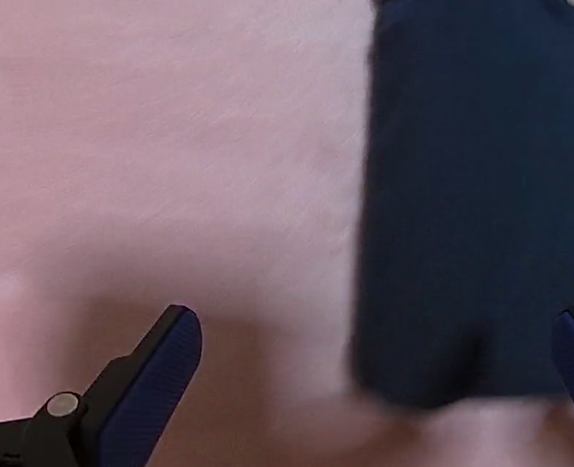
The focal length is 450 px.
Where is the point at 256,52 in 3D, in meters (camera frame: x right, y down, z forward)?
(-0.015, -0.075, 0.180)

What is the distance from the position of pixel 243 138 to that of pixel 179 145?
26 millimetres

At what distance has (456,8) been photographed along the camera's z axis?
15.8 centimetres

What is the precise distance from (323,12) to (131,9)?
88 millimetres

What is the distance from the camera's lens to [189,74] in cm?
17.8

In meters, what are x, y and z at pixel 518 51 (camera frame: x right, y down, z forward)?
(0.092, -0.074, 0.155)

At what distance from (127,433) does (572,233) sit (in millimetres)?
167

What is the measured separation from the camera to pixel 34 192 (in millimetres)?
170

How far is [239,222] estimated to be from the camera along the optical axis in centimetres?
17.8

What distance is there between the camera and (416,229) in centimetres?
16.5

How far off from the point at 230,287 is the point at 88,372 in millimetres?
73

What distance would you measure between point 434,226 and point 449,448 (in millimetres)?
106

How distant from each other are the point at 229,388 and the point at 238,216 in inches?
2.75

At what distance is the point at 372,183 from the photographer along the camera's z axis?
180 mm

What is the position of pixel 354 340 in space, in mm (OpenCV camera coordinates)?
(26, 44, 180)

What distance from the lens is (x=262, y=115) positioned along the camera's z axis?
18.0 cm

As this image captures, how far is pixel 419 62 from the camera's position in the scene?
0.17 meters

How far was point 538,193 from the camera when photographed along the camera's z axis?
0.15 meters
